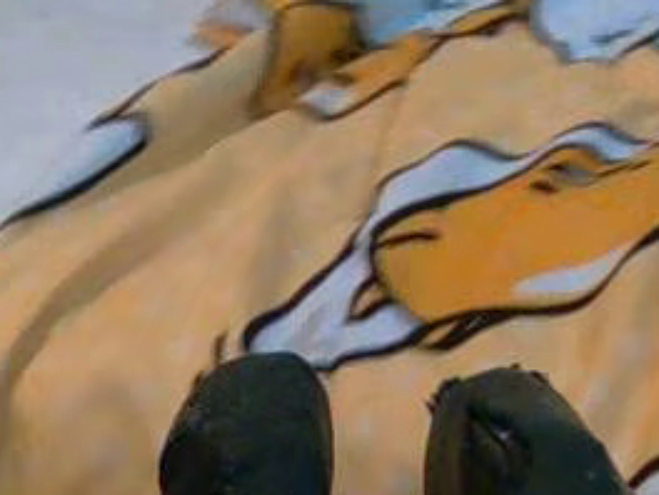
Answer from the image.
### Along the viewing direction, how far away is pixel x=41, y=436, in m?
About 0.385 m.

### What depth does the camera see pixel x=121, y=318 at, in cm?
About 40.6 cm.

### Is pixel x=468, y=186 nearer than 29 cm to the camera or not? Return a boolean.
False

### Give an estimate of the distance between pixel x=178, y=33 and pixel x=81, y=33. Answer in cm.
About 8.6 cm.

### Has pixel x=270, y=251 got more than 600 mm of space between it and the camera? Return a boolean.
False

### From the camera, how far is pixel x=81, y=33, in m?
About 0.748 m.

